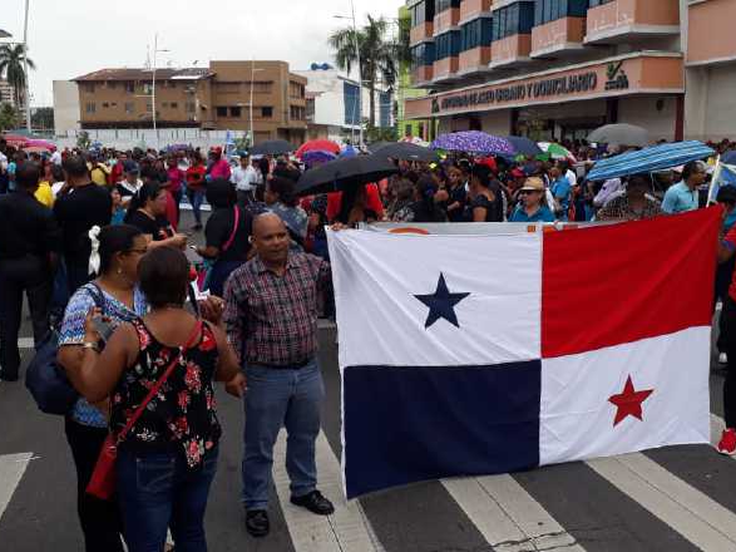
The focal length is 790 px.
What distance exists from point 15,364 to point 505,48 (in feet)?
117

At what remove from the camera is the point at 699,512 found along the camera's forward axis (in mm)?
4492

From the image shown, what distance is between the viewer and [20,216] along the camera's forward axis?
6850 mm

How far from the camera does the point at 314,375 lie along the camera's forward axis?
13.9 feet

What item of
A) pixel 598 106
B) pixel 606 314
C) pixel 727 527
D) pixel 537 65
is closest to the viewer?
pixel 727 527

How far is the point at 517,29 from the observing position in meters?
37.7

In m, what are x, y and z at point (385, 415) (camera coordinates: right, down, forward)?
(0.10, 0.83, 4.64)

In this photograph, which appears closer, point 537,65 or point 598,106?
point 598,106

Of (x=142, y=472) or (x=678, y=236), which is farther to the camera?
(x=678, y=236)

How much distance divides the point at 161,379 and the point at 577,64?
3165cm

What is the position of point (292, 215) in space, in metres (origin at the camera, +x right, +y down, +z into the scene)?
(-0.67, -0.54, 7.02)

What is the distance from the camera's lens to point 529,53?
37215 millimetres

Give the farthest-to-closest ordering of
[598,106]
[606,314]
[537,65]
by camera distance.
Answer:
[537,65] > [598,106] > [606,314]

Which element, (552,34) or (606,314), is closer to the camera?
(606,314)

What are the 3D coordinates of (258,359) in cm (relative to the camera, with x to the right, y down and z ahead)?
(-56, 43, 403)

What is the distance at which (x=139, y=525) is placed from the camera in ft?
9.85

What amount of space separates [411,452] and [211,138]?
6649 cm

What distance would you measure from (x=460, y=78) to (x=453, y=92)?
212cm

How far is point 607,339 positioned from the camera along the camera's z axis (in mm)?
5053

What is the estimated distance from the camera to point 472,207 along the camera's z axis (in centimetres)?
853

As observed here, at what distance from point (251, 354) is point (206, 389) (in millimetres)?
1005

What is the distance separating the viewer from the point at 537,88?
34348 millimetres

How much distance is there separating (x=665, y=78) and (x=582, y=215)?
12500 millimetres
